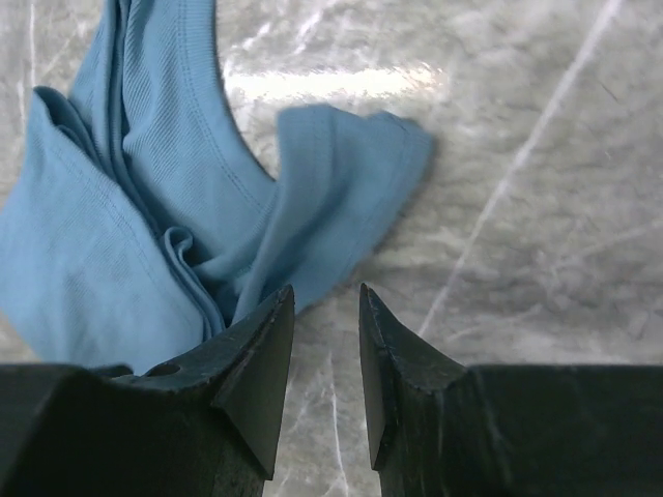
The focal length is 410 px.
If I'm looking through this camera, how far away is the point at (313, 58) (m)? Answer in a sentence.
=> From the viewpoint of this photo, the point at (313, 58) is 0.187 m away.
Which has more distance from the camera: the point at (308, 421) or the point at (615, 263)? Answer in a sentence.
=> Between the point at (615, 263) and the point at (308, 421), the object deeper in the scene is the point at (308, 421).
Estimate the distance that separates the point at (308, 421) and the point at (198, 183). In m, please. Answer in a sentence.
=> The segment joining the point at (308, 421) and the point at (198, 183) has a length of 0.154 m.
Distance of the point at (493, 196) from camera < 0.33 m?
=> yes
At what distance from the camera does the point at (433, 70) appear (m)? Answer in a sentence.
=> The distance from the camera to the point at (433, 70) is 0.169 m.
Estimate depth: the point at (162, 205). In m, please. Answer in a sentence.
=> The picture puts the point at (162, 205) at a depth of 0.236 m.
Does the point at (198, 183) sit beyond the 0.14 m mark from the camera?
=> yes
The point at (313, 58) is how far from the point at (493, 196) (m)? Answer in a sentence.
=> The distance of the point at (493, 196) from the point at (313, 58) is about 0.103 m.
